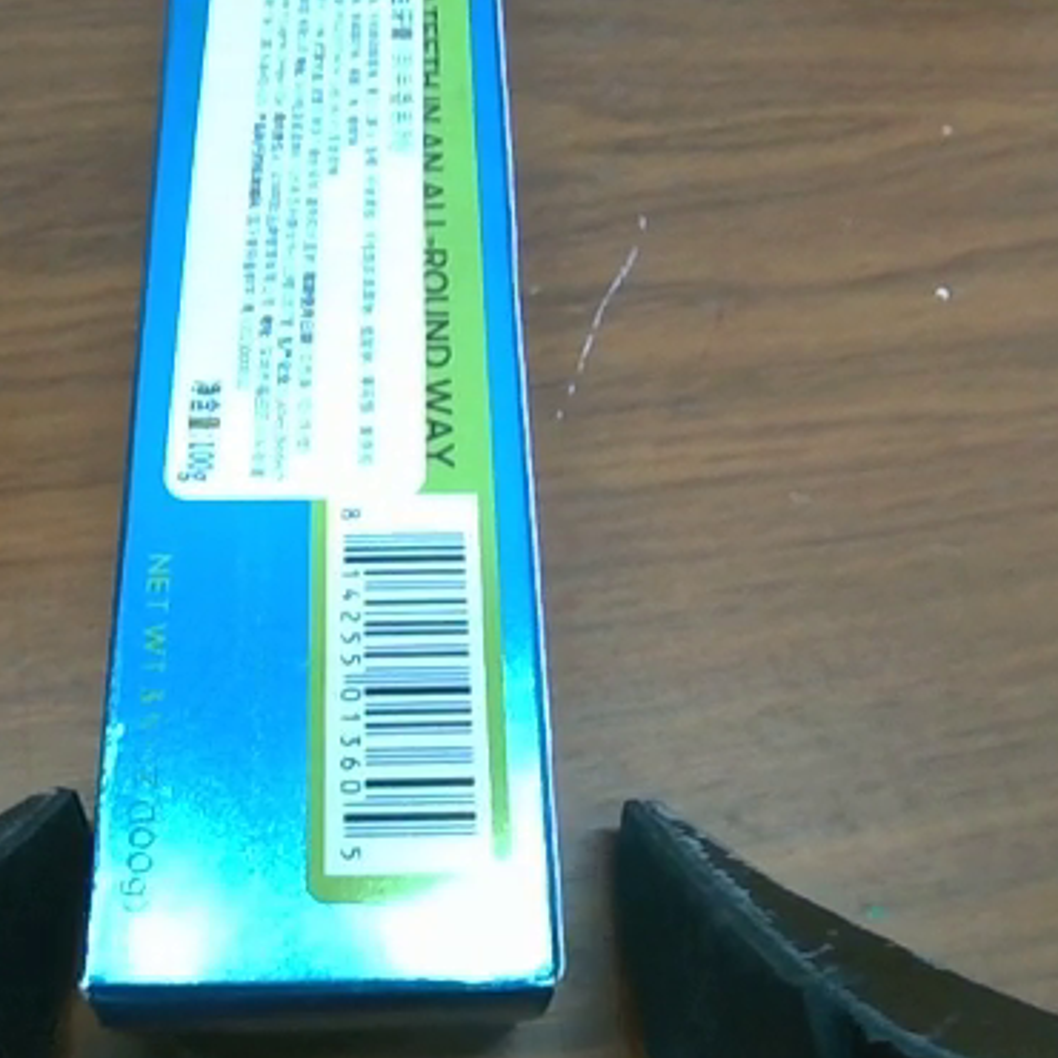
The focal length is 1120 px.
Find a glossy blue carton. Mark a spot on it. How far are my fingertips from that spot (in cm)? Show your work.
Where the fingertips would meet: at (348, 843), depth: about 14.8 cm
Glossy blue carton: at (330, 847), depth: about 11.1 cm
Ahead = object depth - fingertip depth = 11.1 - 14.8 = -3.7 cm
Right of the fingertips: about 0.0 cm
Down from the fingertips: about -0.6 cm
Distance = sqrt(ahead^2 + right^2 + down^2) = sqrt((-3.7)^2 + 0.0^2 + (-0.6)^2) = 3.7 cm
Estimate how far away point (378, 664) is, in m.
0.119
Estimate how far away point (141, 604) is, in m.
0.121
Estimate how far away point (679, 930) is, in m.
0.118
